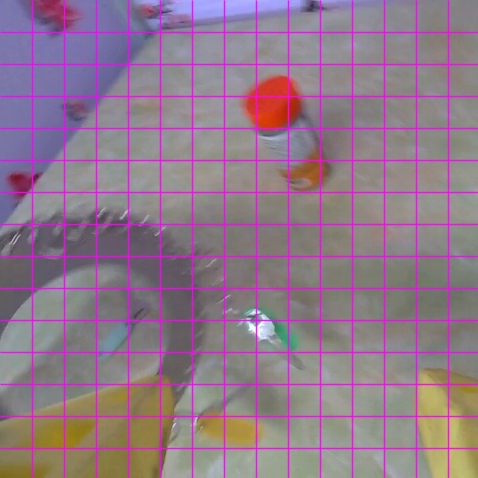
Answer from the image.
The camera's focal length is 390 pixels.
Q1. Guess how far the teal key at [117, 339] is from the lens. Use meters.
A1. 0.403 m

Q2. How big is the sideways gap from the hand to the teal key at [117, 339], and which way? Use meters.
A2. left 0.179 m

